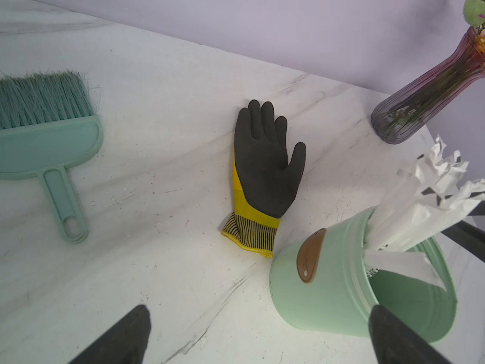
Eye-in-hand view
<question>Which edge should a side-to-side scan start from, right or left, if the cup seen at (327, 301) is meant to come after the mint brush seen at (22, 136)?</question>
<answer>left</answer>
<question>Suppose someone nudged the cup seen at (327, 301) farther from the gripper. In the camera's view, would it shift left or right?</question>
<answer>right</answer>
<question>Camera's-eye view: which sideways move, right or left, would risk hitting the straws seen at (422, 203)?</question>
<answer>right</answer>
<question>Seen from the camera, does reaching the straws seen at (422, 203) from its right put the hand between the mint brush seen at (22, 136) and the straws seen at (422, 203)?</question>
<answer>no</answer>
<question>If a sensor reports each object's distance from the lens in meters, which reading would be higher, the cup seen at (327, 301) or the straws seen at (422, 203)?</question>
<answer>the cup</answer>
